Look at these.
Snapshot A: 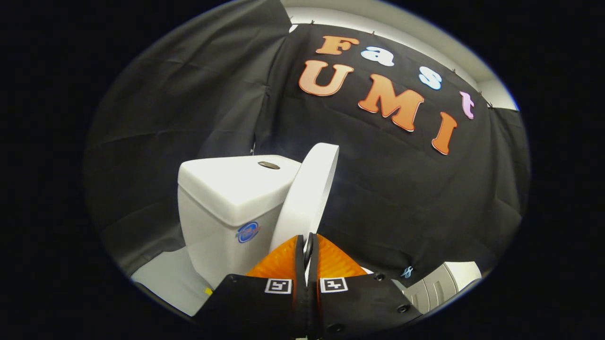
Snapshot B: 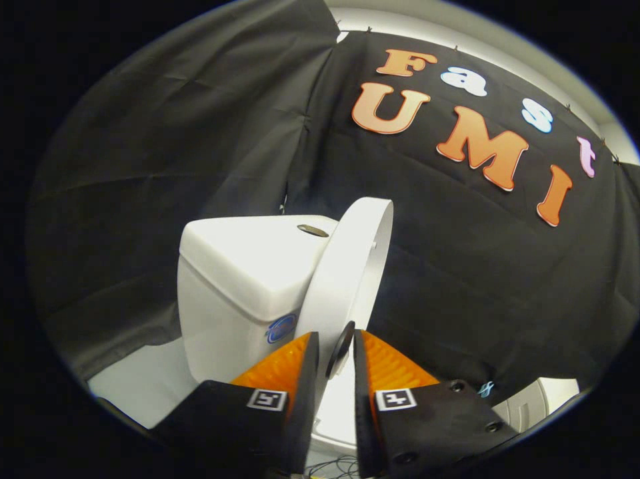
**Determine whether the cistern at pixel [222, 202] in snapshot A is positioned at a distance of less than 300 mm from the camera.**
yes

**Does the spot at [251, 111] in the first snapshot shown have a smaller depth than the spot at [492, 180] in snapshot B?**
no

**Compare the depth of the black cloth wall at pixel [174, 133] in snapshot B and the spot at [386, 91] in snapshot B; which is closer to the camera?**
the black cloth wall at pixel [174, 133] in snapshot B

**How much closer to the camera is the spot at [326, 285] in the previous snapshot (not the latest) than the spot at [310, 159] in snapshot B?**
1067 mm

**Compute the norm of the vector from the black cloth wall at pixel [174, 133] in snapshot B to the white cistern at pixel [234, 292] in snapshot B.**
861 mm

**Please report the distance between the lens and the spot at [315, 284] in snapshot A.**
67 mm

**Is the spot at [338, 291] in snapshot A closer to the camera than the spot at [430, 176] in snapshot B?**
yes

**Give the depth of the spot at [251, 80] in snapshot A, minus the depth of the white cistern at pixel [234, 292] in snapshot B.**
730 mm

